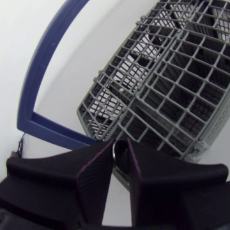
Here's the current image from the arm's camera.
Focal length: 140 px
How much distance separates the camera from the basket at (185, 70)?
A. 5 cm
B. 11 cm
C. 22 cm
B. 11 cm
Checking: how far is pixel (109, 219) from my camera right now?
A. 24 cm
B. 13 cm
A. 24 cm
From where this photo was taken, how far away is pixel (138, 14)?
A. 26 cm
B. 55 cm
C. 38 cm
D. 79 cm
C. 38 cm
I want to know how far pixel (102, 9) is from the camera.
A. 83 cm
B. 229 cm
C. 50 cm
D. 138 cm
C. 50 cm
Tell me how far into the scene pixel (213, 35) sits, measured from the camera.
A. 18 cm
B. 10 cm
B. 10 cm
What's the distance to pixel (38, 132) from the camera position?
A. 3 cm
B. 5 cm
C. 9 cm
C. 9 cm
